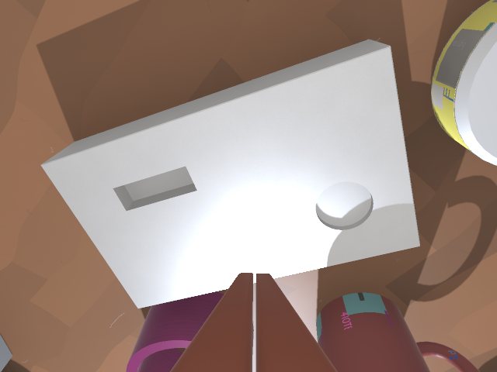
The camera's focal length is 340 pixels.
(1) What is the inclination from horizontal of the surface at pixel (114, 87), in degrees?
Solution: 0
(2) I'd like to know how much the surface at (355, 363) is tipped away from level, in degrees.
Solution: 88
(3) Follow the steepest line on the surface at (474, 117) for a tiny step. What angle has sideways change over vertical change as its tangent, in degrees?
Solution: 90
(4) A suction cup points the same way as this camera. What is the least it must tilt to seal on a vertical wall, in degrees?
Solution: 62
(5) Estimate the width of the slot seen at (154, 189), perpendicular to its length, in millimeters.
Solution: 15
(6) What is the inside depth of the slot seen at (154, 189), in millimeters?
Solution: 11
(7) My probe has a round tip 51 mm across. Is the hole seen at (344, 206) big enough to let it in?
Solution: no
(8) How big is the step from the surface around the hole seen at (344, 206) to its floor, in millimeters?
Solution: 4
